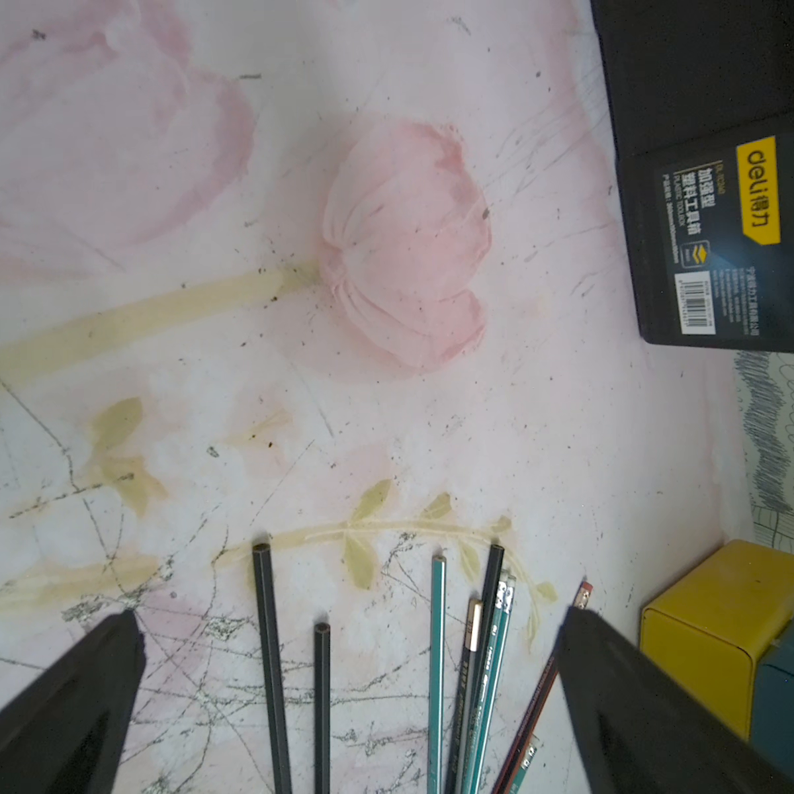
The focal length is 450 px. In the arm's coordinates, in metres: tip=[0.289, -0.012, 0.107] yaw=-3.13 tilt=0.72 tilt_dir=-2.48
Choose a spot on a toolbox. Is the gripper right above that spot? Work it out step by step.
Toolbox: pixel (721, 226)
Spot straight below the gripper: (213, 517)
Offset right in the picture ≈ 0.285 m
Offset up in the picture ≈ 0.129 m
Picture right, in the arm's axes = (cos(yaw), sin(yaw)) = (cos(-3.13), sin(-3.13)) = (-1.000, -0.012)
Picture up, in the arm's axes = (-sin(yaw), cos(yaw)) = (0.012, -1.000)
Move = offset right × picture right + offset up × picture up = 0.285 × (-1.000, -0.012) + 0.129 × (0.012, -1.000) = (-0.283, -0.132) m
Goal = tip + move = (0.289, -0.012) + (-0.283, -0.132) = (0.006, -0.144) m
Distance to move = √((-0.283)² + (-0.132)²) = 0.312 m
Lined up (within 0.02 m)? 0.312 ≥ 0.02, so no
